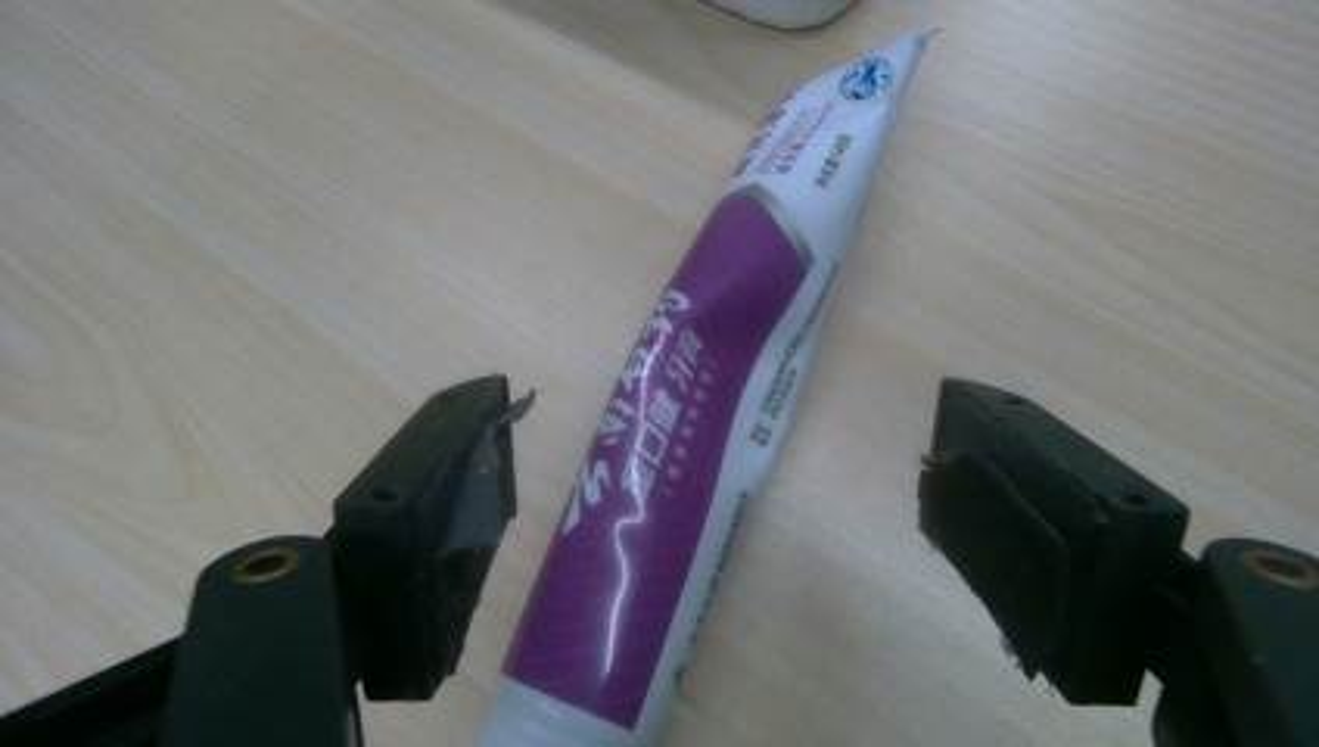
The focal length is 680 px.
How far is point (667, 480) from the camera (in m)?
0.12
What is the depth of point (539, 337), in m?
0.17
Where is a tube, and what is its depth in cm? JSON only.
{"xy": [707, 434], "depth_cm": 13.2}
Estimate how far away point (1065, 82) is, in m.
0.20
